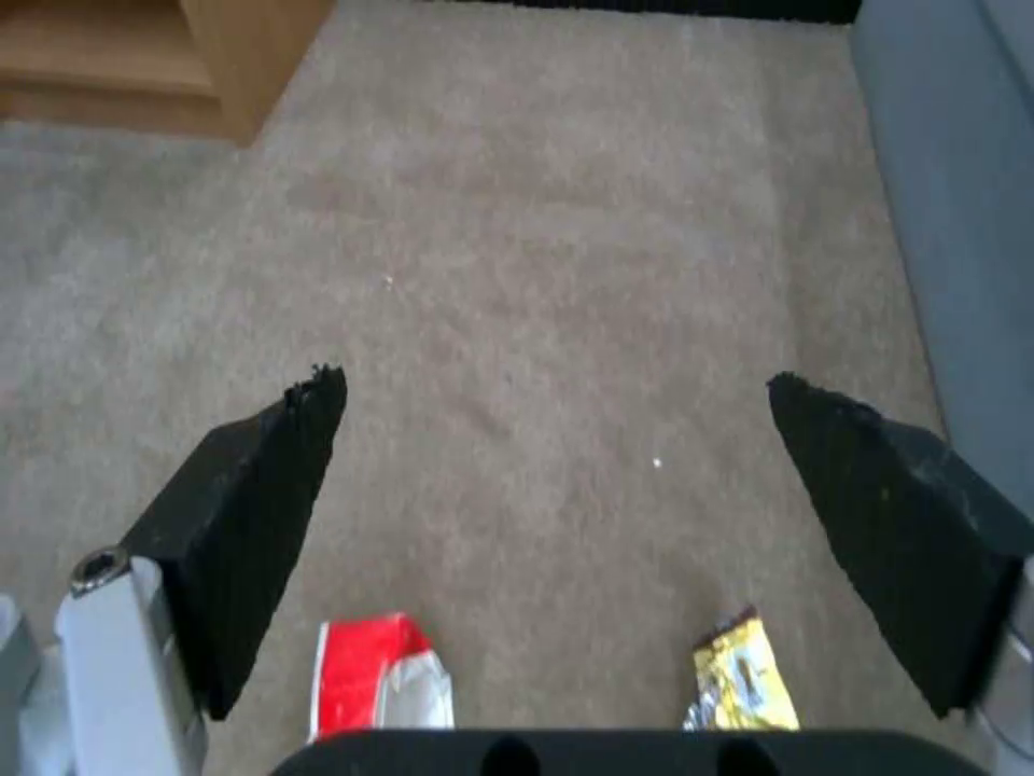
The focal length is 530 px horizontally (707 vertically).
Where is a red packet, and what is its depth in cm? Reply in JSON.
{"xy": [377, 690], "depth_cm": 33.0}
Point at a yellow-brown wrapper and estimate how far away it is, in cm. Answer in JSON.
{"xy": [741, 678], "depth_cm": 35.1}
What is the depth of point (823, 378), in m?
0.496
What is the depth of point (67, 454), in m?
0.491
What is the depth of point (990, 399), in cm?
39.9
